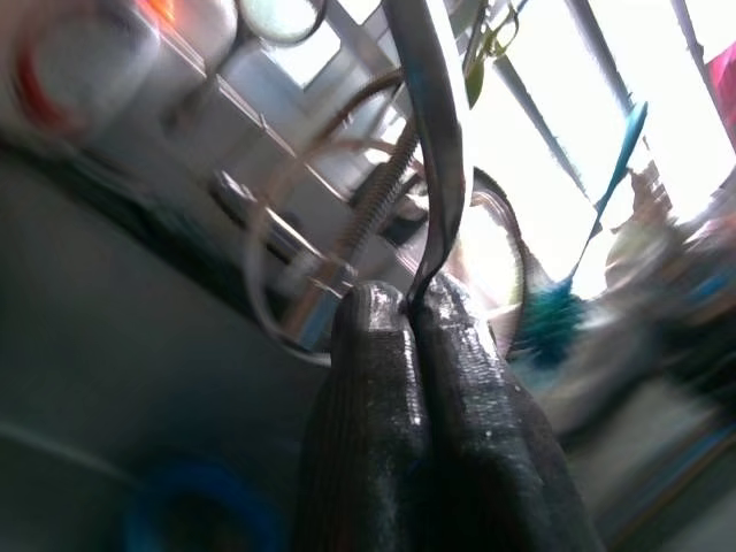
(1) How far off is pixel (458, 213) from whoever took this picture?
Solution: 7.3cm
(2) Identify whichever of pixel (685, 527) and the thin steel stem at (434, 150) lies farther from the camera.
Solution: pixel (685, 527)
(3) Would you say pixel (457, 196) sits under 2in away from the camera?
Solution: no
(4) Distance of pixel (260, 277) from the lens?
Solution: 39.6cm
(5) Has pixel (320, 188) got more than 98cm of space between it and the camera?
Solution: no
